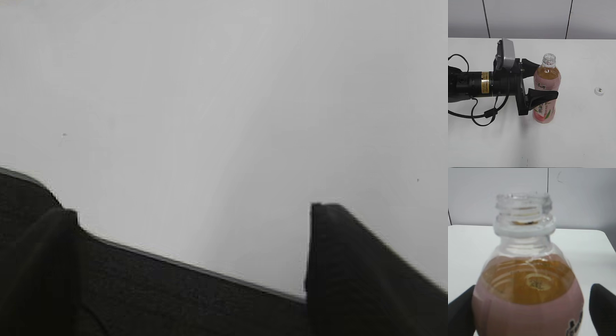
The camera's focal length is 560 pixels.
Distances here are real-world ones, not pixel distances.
The distance of the spot at <226, 48> from the spot at <26, 176> is about 154 millimetres.
The distance of the spot at <1, 212> from the spot at <434, 133> is about 1018 millimetres.
The distance of the spot at <106, 9> from the spot at <8, 69> is about 78 millimetres.
Seen from the camera, the spot at <403, 151> lies at a depth of 348 millimetres.
From the lens, the spot at <8, 69> is about 369 millimetres away.
Along the camera's viewing axis, the spot at <1, 212> is 1169 millimetres out.
